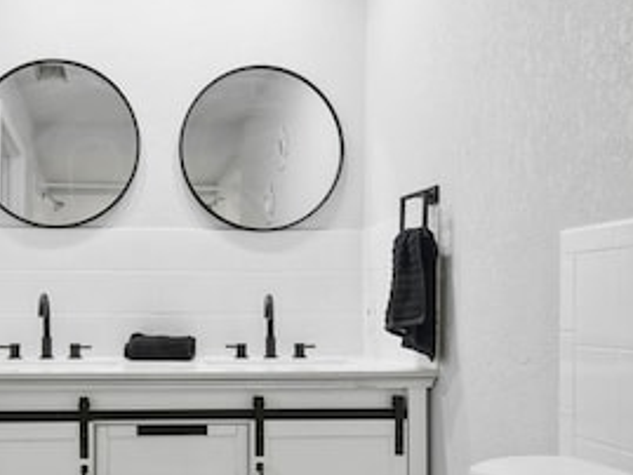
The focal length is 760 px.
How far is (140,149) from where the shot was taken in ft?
9.01

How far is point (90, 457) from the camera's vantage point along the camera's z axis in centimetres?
201

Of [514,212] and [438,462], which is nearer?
[514,212]

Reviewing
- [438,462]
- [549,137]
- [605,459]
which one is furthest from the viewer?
[438,462]

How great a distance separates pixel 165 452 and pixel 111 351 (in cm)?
66

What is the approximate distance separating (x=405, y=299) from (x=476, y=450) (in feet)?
1.52

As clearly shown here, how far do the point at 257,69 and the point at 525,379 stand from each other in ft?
5.27

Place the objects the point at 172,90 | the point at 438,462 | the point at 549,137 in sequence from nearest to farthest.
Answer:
the point at 549,137
the point at 438,462
the point at 172,90

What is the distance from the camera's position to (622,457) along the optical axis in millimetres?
1440

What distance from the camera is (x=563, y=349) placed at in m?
1.63

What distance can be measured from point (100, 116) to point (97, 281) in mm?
598

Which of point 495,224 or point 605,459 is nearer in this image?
point 605,459

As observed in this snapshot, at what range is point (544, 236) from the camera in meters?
1.76

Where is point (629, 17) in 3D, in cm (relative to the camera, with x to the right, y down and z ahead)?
(53, -38, 156)

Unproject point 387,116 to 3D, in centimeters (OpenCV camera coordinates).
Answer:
(21, -40, 276)

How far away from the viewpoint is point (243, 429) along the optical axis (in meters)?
2.15

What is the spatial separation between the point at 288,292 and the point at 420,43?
946 millimetres

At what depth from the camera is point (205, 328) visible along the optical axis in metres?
2.74

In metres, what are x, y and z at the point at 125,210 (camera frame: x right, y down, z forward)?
(-0.70, -0.10, 2.72)

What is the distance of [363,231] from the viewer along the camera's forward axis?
9.67ft

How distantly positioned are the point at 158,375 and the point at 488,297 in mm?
877

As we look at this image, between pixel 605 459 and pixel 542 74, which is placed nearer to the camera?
pixel 605 459

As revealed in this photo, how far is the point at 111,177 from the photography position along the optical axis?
270 cm
